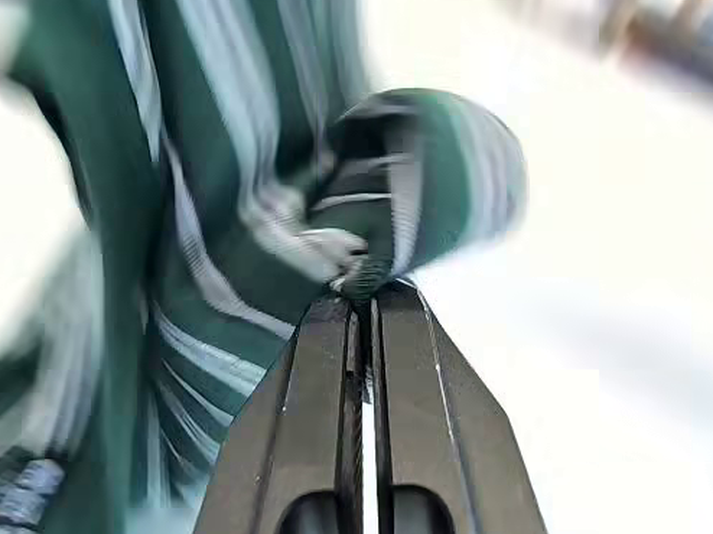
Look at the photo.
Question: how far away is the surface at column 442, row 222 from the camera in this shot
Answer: Roughly 8.8 cm.

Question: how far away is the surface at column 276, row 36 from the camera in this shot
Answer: Roughly 10.6 cm.

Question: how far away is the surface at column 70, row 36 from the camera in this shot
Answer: Roughly 9.0 cm.

